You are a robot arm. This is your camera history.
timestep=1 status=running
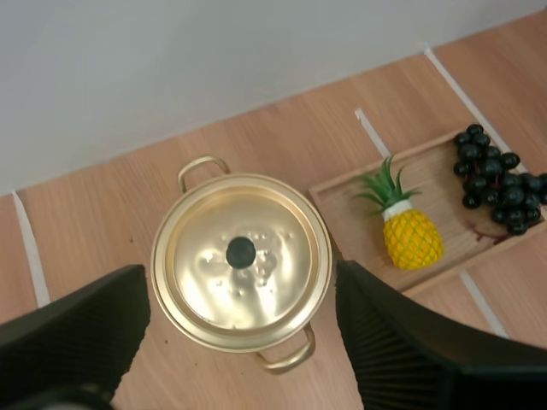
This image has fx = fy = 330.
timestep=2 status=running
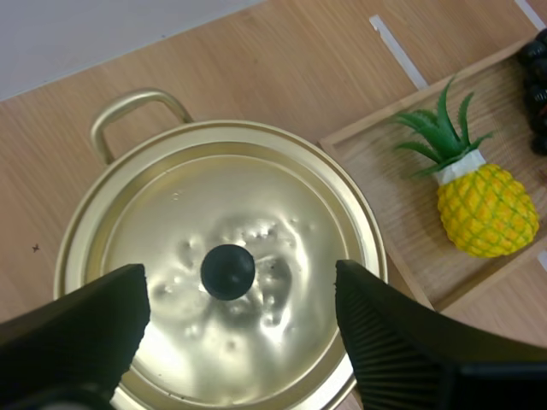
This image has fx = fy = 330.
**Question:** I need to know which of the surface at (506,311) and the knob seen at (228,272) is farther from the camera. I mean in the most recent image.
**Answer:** Of the surface at (506,311) and the knob seen at (228,272), the camera is farther from the surface at (506,311).

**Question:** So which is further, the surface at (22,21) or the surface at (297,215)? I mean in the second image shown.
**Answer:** Given the surface at (22,21) and the surface at (297,215), the farther one from the lens is the surface at (22,21).

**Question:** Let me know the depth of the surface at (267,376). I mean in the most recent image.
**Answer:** The distance between the lens and the surface at (267,376) is 0.168 meters.

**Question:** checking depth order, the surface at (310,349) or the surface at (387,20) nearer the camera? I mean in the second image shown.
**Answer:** The surface at (310,349) and the surface at (387,20) differ in depth, and the closer of them is the surface at (310,349).

